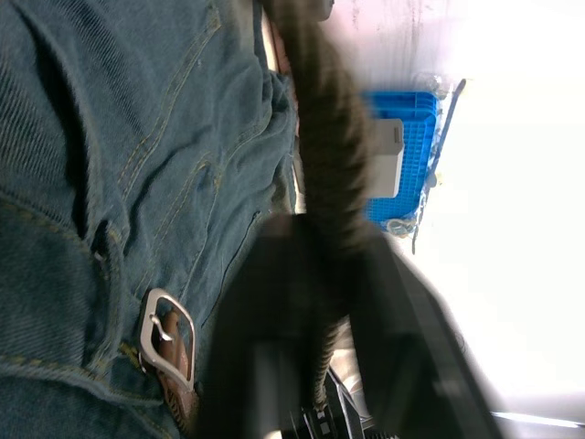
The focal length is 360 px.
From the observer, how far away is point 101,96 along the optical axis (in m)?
0.138

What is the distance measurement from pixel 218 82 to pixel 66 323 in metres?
0.161

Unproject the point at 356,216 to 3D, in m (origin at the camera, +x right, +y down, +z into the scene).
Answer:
(0.013, 0.000, 0.072)

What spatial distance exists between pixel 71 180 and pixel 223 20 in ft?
0.516

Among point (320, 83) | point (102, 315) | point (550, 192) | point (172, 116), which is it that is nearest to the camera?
point (320, 83)

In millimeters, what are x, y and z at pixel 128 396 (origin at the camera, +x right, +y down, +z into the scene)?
(-72, 79, 159)

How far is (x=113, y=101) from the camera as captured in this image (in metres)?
0.145

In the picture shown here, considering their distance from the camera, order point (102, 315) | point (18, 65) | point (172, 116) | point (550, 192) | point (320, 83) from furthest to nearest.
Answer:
point (550, 192)
point (172, 116)
point (102, 315)
point (18, 65)
point (320, 83)

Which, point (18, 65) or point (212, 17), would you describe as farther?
point (212, 17)

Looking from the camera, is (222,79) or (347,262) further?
(222,79)

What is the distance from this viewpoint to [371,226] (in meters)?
0.078

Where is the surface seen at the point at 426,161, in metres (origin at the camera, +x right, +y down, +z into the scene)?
(0.323, -0.134, 0.846)

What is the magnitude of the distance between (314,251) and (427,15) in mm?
676

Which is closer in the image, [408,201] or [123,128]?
[123,128]

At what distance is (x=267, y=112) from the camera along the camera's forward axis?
30.7 centimetres

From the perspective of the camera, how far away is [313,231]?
0.076m

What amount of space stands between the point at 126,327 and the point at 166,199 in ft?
0.208

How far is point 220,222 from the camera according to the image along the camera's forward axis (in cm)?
25.1

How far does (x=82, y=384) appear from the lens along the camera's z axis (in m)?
0.135

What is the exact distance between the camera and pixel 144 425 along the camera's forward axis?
6.71 inches

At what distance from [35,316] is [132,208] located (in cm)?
5.6

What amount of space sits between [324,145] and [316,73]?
0.013m

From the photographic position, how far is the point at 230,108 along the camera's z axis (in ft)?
0.810
